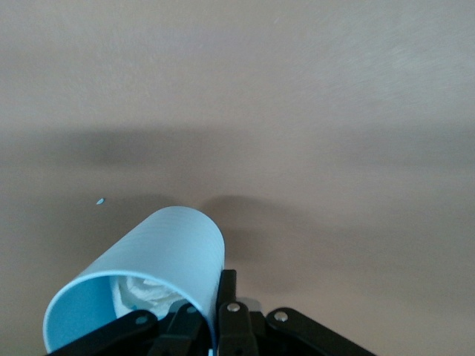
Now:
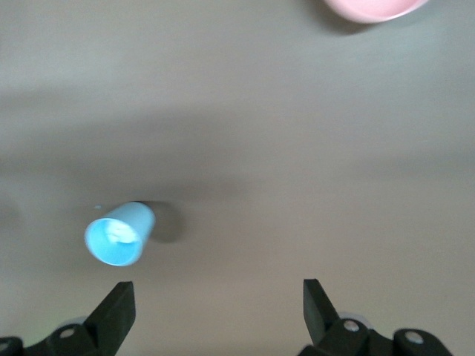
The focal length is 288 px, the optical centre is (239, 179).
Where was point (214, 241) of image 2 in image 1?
[319, 293]
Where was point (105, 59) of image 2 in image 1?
out of view
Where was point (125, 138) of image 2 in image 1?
[179, 62]
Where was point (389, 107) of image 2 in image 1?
out of view
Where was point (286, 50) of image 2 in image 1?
out of view
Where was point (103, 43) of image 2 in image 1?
out of view
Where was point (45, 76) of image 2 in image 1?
out of view
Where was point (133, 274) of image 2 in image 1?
hidden
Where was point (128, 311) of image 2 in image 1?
on the gripper
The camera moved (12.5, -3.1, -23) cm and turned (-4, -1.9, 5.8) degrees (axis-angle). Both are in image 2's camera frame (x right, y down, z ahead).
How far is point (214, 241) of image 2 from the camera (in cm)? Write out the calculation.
Same point in image 1: (319, 293)
Lens distortion: small
Without the rotation = (319, 293) rotated by (4, 1.9, -5.8) degrees = (337, 262)
Parallax in x = 337 - 214 = 123 px
Pixels from centre = 337 - 239 = 98 px
Depth = (focal length * move right - pixels from centre * move ahead) / parallax = (288 * 12.5 - 98 * (-23)) / 123 = (3600 - (-2254)) / 123 = 5854 / 123 = 47.6 cm
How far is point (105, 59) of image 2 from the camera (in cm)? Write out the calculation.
Same point in image 1: out of view, so can't triangulate
Depth ~ 39.2 cm
